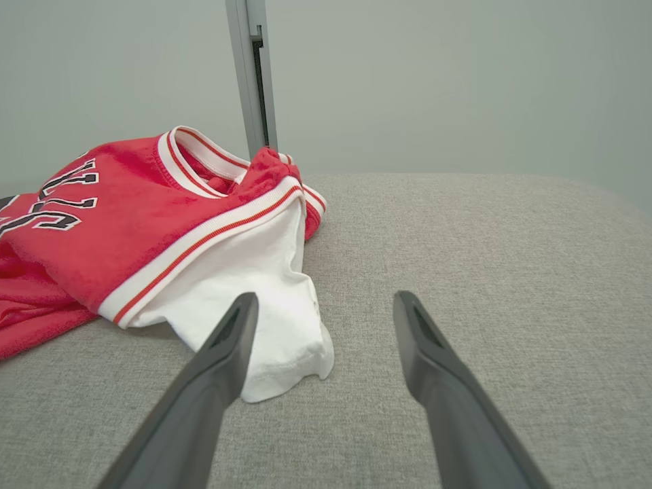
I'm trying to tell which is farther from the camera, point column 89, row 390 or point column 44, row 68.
Point column 44, row 68
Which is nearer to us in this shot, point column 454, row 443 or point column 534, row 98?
Point column 454, row 443
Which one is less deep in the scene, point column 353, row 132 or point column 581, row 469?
Point column 581, row 469
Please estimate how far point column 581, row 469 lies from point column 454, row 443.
4.9 inches
